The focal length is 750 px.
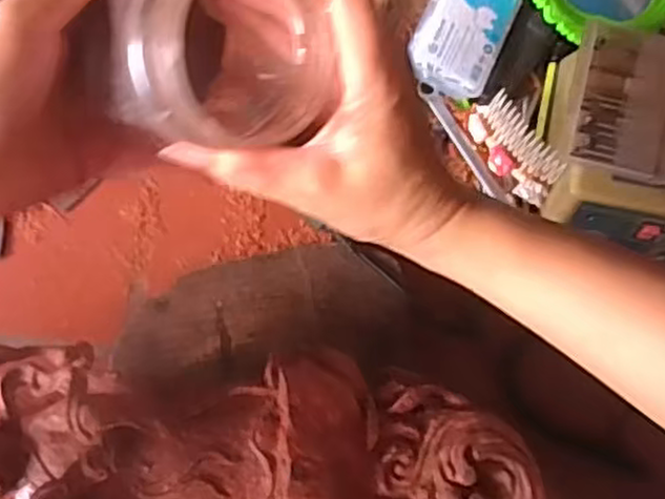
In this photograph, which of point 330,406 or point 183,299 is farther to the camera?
point 183,299

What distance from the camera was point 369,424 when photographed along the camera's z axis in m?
0.33

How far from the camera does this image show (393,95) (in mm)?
282

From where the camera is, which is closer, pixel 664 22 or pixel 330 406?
pixel 330 406

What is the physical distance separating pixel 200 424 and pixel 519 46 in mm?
349

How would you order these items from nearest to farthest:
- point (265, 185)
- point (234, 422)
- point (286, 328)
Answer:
point (265, 185), point (234, 422), point (286, 328)

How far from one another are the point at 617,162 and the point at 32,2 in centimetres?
36.4

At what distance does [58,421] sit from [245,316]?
194mm

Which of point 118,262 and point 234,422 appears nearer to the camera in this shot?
point 234,422

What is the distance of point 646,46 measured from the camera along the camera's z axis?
472 millimetres

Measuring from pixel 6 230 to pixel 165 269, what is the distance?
114 mm

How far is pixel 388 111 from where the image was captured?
281mm

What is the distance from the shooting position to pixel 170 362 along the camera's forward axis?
0.50 meters

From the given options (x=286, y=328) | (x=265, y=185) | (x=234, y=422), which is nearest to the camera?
(x=265, y=185)

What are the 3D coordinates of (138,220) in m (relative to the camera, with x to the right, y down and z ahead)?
(-0.140, -0.022, 0.544)

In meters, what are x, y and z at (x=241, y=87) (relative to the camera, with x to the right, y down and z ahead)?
(-0.040, -0.071, 0.325)

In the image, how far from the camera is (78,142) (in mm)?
316

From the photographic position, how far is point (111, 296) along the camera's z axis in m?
0.55

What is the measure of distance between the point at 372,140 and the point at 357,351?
24.0 centimetres

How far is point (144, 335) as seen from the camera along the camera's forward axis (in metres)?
0.52

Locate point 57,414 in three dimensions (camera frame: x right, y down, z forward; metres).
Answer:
(-0.115, 0.068, 0.325)

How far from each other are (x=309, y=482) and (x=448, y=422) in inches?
2.84

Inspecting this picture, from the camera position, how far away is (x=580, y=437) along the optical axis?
548mm
